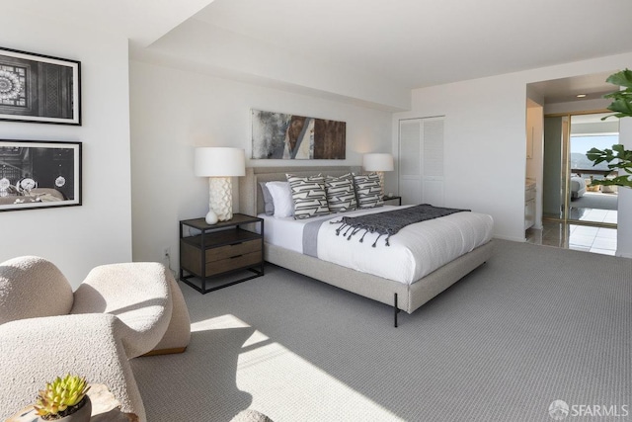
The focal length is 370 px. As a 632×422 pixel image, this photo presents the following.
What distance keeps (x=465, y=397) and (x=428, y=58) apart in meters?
4.07

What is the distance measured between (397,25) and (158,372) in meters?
3.54

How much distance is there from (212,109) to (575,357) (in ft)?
12.8

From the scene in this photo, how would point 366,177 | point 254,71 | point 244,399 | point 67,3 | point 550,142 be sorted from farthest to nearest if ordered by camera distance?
point 550,142
point 366,177
point 254,71
point 67,3
point 244,399

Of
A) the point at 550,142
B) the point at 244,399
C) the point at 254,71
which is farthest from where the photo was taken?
the point at 550,142

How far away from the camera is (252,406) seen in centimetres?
188

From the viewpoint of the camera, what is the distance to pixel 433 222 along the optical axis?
11.4ft

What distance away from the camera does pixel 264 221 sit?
4.18 metres

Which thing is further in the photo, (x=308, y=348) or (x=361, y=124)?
(x=361, y=124)

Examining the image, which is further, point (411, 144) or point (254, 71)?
point (411, 144)

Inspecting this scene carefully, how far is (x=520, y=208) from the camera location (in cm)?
555

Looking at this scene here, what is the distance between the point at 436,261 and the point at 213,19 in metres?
2.96

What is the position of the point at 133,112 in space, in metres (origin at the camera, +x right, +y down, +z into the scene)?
(-1.74, -0.94, 3.53)

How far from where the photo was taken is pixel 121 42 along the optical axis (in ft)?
9.60

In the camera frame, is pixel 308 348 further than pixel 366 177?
No

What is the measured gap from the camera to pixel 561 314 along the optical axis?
298cm

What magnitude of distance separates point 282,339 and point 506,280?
8.39ft

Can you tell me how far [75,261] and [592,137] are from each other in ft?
28.4

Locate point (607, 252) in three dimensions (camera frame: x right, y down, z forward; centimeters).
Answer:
(401, 57, 508)

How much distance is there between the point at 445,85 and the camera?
6129mm

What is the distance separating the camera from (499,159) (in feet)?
18.6

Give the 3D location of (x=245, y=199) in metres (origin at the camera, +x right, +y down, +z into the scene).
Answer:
(-0.84, -0.14, 4.38)

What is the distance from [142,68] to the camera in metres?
3.56
